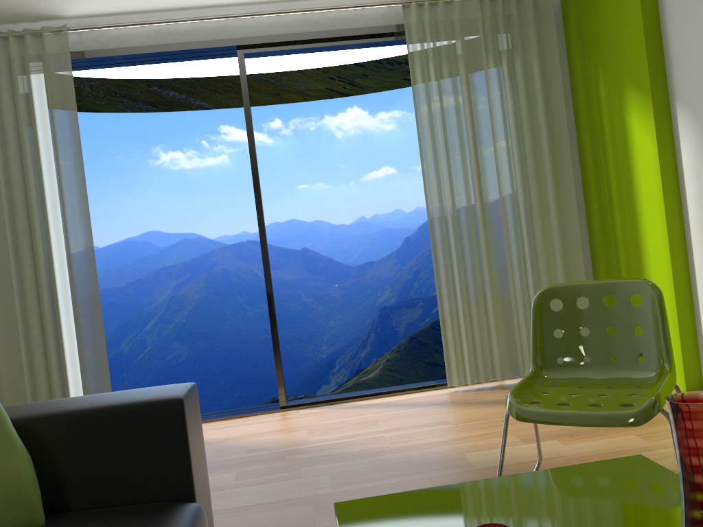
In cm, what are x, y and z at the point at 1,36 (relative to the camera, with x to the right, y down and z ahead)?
(-215, -139, 374)

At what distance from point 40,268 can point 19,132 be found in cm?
86

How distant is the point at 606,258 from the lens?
13.2ft

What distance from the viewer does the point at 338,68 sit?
1025cm

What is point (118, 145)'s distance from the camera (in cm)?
955

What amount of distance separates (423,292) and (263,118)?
3.95m

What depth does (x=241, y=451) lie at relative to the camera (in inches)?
127

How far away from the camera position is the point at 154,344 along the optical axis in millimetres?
9645

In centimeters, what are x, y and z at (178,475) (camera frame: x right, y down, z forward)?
(-48, 58, 168)

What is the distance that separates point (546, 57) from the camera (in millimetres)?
4083

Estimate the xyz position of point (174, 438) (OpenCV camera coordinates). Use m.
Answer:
(-0.49, 0.48, 1.68)

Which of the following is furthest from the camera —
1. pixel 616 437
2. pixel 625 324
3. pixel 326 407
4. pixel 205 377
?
pixel 205 377

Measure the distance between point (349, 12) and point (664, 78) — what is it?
2001 mm

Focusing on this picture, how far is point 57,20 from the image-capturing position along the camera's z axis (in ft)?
12.4

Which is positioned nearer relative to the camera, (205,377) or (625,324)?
(625,324)

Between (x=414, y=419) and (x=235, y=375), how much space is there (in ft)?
23.1

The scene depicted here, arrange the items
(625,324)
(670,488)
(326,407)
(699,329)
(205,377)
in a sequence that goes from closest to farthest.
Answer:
(670,488) → (625,324) → (699,329) → (326,407) → (205,377)

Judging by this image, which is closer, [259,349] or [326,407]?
[326,407]

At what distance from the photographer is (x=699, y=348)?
11.0ft

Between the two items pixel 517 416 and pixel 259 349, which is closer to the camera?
pixel 517 416

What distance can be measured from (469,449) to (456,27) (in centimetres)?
270

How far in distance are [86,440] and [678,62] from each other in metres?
3.31

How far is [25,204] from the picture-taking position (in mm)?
3778
